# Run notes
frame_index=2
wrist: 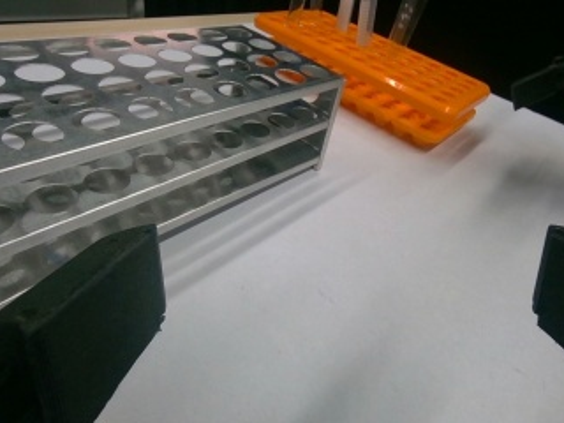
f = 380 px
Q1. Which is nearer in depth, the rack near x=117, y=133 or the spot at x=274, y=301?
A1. Closer: the rack near x=117, y=133

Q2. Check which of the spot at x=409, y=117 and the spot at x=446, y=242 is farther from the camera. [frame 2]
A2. The spot at x=409, y=117 is further.

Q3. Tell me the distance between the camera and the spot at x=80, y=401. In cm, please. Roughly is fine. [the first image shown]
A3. The camera is 7 centimeters from the spot at x=80, y=401.

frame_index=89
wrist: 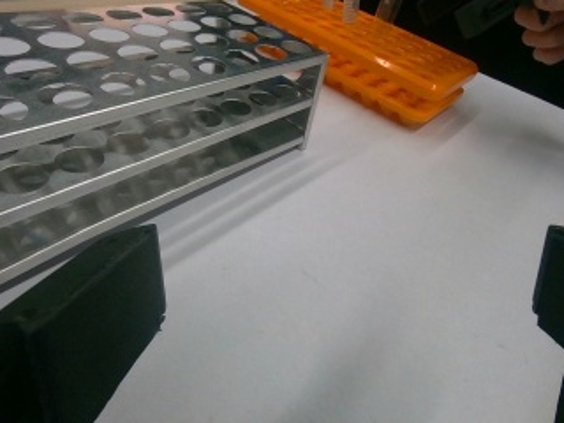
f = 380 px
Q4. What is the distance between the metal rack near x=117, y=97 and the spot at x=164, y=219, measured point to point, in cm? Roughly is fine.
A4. Somewhere around 8 centimeters.

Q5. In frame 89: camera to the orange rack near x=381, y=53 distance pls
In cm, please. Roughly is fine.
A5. Around 35 centimeters.

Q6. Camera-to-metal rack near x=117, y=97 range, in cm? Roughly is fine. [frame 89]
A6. The camera is 16 centimeters from the metal rack near x=117, y=97.

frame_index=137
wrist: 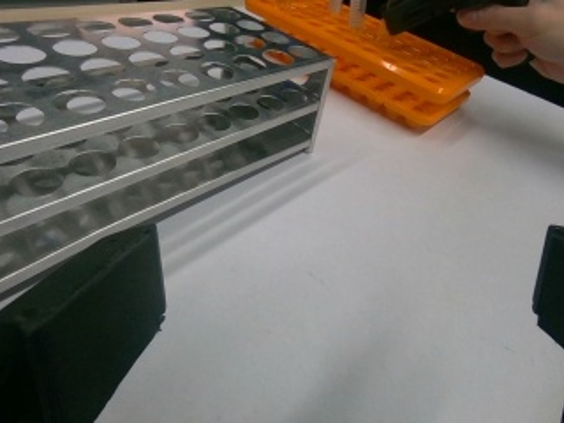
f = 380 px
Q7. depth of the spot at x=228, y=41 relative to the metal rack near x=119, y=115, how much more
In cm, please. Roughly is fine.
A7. by 7 centimeters

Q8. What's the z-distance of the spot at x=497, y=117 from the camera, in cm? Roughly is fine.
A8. Maybe 41 centimeters.

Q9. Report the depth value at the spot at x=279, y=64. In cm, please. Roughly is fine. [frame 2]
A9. The depth is 24 centimeters.

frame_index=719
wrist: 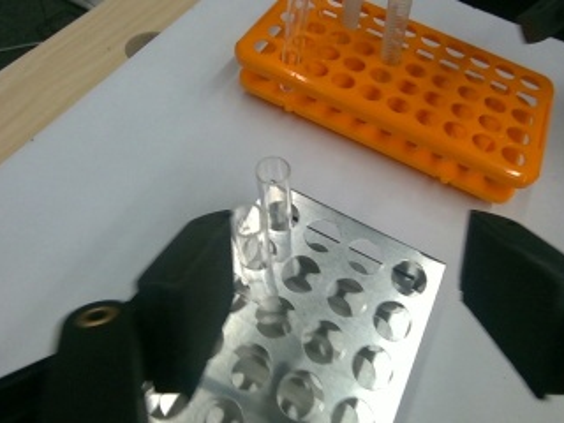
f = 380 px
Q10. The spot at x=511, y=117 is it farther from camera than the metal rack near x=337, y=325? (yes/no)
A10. Yes

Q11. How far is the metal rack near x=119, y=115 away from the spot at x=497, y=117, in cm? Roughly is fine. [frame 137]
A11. approx 41 centimeters

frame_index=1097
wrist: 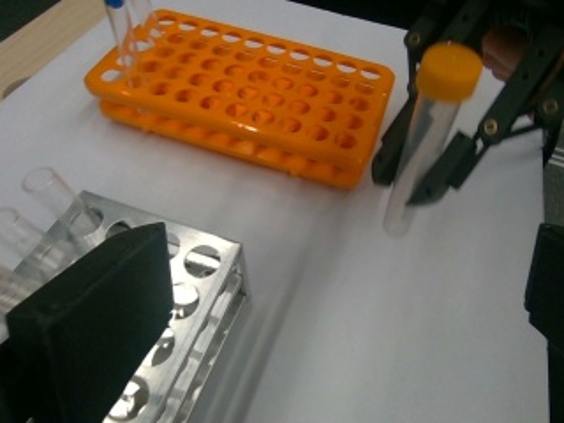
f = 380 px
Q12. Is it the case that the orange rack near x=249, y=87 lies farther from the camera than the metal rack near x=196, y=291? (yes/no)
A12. Yes

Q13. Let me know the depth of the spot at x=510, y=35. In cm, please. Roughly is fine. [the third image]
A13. Roughly 34 centimeters from the viewpoint.

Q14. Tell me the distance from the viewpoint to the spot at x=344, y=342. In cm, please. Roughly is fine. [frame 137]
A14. That's 18 centimeters.

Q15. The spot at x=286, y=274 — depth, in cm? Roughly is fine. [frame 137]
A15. That's 21 centimeters.

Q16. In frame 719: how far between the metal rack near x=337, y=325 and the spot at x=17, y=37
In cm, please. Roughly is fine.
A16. It's about 158 centimeters.

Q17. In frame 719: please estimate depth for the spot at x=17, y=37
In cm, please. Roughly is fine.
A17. Close to 132 centimeters.

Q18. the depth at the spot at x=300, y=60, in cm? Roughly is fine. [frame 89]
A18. The camera is 23 centimeters from the spot at x=300, y=60.

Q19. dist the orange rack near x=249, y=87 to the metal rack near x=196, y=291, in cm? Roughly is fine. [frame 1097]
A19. My estimate is 19 centimeters.

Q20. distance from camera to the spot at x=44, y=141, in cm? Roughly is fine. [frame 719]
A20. Close to 30 centimeters.

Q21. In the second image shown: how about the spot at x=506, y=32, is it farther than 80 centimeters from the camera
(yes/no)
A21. No

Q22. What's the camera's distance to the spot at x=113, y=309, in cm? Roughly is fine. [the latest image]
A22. Around 7 centimeters.

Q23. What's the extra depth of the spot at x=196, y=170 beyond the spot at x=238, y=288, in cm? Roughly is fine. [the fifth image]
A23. It's 10 centimeters deeper.

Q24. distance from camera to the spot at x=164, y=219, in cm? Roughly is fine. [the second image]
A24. About 22 centimeters from the camera.

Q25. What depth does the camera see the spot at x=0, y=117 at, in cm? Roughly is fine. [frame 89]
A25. The spot at x=0, y=117 sits about 14 centimeters away.

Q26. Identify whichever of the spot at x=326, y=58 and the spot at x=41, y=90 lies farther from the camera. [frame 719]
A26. the spot at x=41, y=90

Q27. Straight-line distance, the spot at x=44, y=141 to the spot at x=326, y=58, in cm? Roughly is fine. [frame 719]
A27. Roughly 22 centimeters in a straight line.

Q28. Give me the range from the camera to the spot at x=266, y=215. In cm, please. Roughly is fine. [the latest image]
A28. Around 31 centimeters.

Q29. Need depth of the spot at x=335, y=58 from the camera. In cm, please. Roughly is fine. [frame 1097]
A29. 35 centimeters from the camera.

